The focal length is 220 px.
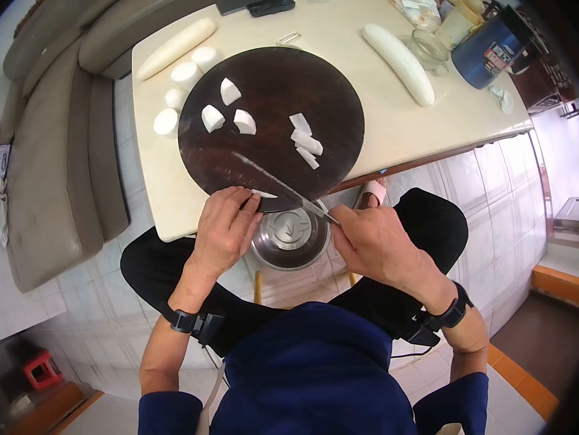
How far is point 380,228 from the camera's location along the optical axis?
21.5 centimetres

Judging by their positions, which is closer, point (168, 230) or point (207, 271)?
point (207, 271)

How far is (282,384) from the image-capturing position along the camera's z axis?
22.3cm

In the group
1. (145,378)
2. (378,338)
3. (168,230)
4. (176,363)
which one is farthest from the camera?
(168,230)

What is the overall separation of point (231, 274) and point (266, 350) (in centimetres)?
52.4

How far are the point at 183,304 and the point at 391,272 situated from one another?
0.29m

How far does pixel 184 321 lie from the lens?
287 mm

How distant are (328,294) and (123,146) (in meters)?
1.22

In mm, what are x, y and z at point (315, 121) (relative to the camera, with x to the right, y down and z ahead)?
(43, -150, 326)

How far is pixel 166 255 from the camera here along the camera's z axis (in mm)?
416

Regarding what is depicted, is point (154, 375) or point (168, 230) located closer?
point (154, 375)

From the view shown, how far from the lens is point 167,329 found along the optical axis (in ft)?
0.90

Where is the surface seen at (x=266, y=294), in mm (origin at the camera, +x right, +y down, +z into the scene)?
(-88, 312, 865)

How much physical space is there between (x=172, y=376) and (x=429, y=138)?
0.65 metres

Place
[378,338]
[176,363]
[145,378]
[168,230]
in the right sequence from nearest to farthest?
[145,378] < [176,363] < [378,338] < [168,230]

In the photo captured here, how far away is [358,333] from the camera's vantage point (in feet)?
1.10

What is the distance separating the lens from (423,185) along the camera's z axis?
0.84 metres

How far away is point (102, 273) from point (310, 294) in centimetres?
113.1

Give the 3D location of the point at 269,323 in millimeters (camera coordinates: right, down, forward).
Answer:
(-35, 203, 395)

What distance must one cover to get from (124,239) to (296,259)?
0.85 metres

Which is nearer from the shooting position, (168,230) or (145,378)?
(145,378)

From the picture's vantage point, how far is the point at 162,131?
0.34m

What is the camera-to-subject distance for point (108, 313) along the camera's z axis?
0.90 m
